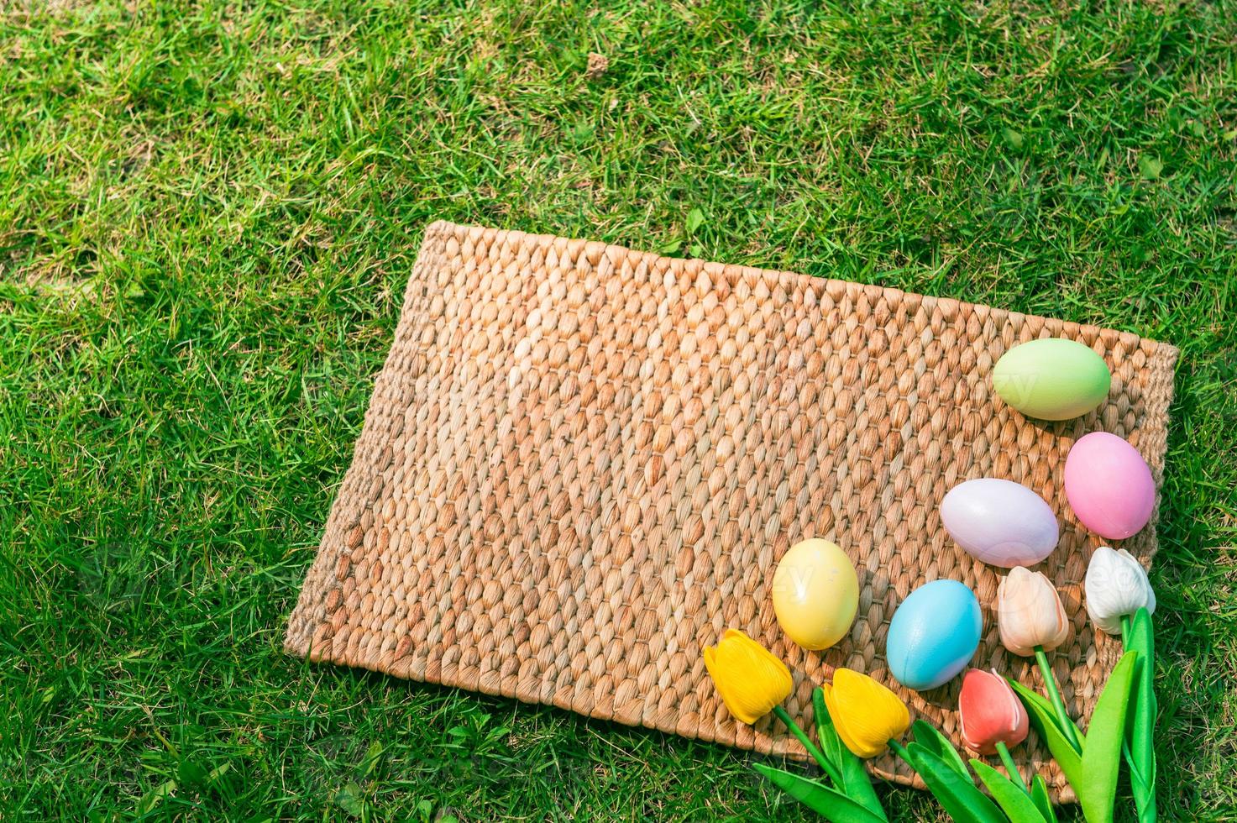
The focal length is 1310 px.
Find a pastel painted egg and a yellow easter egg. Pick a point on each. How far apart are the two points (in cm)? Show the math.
Pastel painted egg: pixel (999, 522), depth ≈ 64.4 cm
Yellow easter egg: pixel (815, 593), depth ≈ 63.8 cm
Gap in the image plane ≈ 9.7 cm
Depth gap = 64.4 - 63.8 = 0.6 cm
Distance = √(gap in the image plane² + depth gap²) = √(9.7² + 0.6²) = 9.7 cm
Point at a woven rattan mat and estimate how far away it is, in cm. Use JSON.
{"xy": [682, 477], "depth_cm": 68.5}
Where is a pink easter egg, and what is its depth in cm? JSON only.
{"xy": [1108, 485], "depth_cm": 64.9}
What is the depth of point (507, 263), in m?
0.728
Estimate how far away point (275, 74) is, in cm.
84.5
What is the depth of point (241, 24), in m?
0.858
